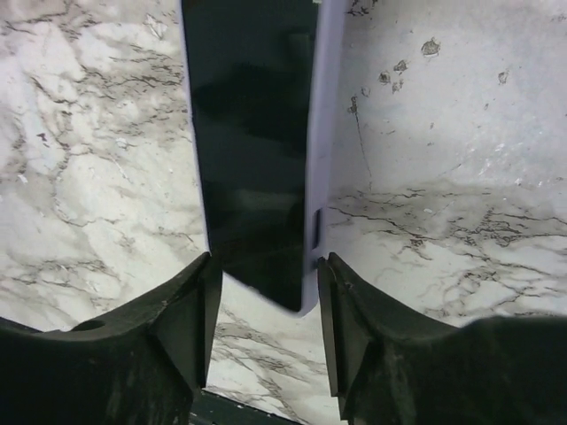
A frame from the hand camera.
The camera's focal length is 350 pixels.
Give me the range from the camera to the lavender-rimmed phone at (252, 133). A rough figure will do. Around 5 in.
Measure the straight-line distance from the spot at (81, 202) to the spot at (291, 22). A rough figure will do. Around 8 in.
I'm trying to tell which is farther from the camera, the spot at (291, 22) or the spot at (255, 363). The spot at (255, 363).
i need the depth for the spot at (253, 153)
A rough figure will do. Around 5 in.
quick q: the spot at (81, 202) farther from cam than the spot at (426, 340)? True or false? True.
